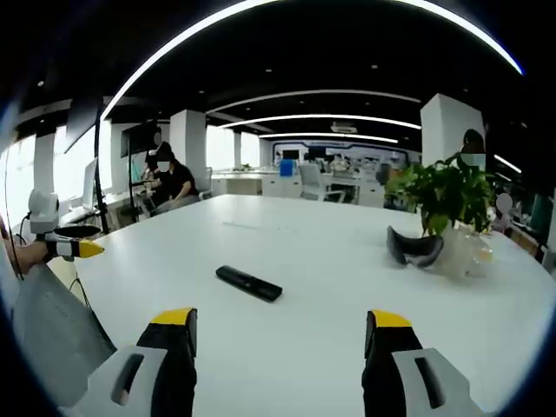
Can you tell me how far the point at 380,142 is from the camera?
14.416 ft

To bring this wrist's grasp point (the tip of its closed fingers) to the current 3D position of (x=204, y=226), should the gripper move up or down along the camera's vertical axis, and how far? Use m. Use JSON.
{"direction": "up", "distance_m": 0.040}

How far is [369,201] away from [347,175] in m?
0.78

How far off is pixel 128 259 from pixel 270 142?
5.18 m

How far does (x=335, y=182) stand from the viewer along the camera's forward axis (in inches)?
101.51

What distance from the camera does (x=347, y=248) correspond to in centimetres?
50.2

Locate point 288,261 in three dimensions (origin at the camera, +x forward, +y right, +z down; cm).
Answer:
(43.7, 2.4, 9.6)

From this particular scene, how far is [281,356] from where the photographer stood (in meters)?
0.19

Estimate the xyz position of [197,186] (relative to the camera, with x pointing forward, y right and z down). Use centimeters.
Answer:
(204.5, -98.3, -43.7)

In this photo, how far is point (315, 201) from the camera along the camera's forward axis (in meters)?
1.11

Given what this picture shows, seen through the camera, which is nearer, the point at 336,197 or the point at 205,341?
the point at 205,341

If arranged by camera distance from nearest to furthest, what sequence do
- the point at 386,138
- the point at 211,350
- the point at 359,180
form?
1. the point at 211,350
2. the point at 359,180
3. the point at 386,138

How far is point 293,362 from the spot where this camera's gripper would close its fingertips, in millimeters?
137

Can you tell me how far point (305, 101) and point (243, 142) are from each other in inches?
87.98

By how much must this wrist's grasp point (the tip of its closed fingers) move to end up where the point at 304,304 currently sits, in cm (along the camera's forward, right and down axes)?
(16.8, 3.3, 8.8)

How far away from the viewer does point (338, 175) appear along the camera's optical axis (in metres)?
2.96

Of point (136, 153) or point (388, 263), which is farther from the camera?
point (136, 153)

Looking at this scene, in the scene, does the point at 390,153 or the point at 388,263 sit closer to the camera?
the point at 388,263

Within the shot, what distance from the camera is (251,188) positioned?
9.955ft

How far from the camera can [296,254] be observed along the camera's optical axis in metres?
0.47

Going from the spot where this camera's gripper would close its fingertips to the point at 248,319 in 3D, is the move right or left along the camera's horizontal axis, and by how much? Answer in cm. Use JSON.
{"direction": "left", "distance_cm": 6.0}

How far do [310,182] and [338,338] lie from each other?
2083 millimetres

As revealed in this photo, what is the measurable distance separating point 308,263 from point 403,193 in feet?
1.19

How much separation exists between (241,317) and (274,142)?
5.31 m

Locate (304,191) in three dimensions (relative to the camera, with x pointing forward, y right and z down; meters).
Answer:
(2.319, 0.329, -0.395)

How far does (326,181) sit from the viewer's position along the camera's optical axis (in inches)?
103.08

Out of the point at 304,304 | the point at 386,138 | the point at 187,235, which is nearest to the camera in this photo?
the point at 304,304
